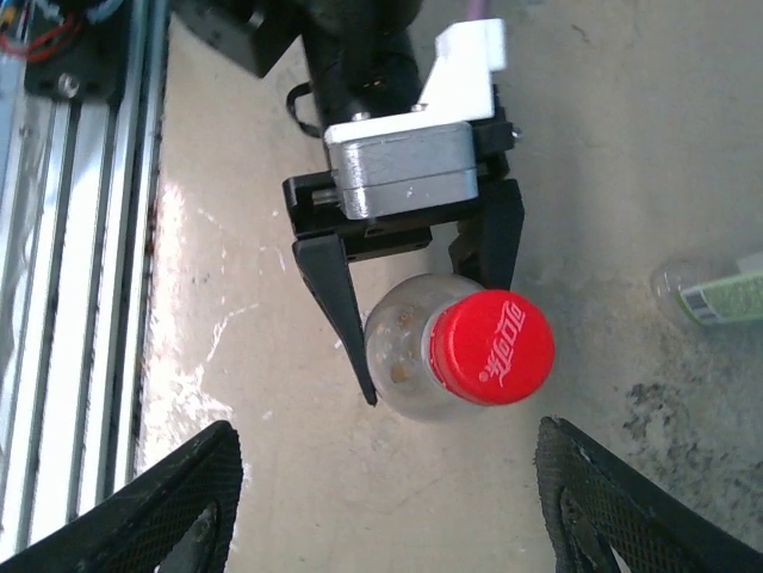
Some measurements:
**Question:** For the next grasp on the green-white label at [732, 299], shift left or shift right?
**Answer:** right

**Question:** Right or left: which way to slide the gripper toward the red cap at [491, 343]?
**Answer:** right

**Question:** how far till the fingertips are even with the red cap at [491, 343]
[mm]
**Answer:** approx. 27 mm

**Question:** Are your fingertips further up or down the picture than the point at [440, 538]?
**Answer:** up

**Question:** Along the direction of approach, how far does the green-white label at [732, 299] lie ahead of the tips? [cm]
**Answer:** approx. 20.7 cm

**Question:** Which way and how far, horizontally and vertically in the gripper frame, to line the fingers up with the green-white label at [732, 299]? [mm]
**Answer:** right 234 mm, down 81 mm

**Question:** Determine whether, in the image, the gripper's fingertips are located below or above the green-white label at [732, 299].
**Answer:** below

